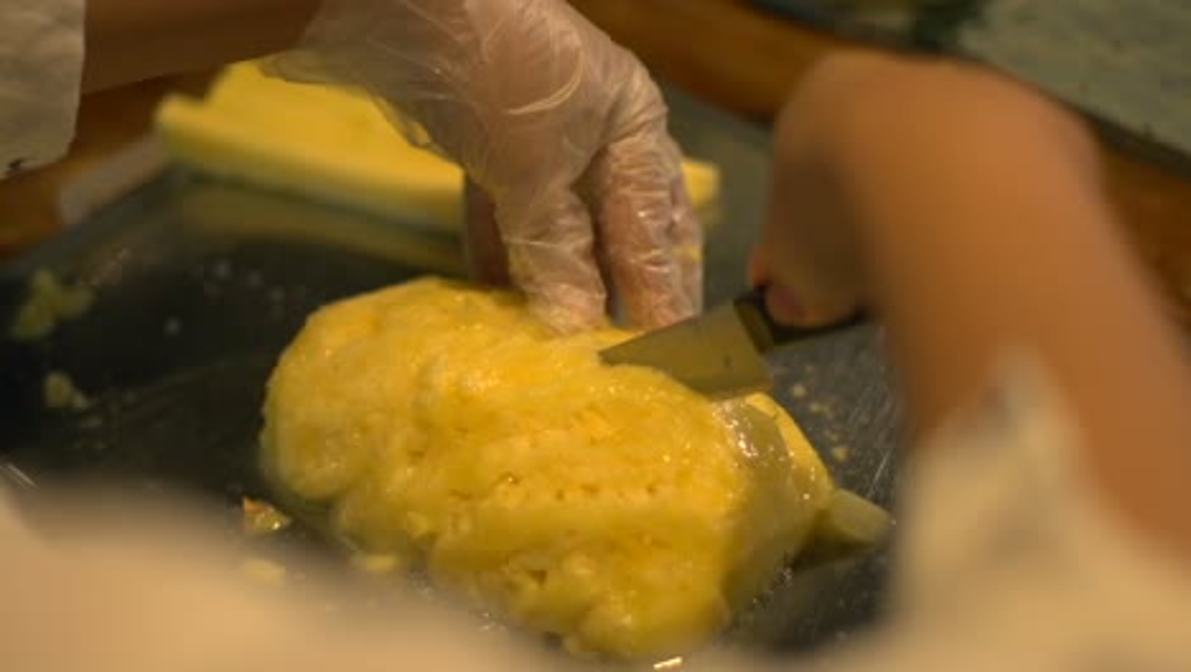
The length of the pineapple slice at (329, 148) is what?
0.20 meters

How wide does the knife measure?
0.02 meters

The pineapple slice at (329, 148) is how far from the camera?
0.74 meters

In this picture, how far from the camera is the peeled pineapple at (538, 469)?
0.58 meters

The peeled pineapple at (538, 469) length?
0.15 meters

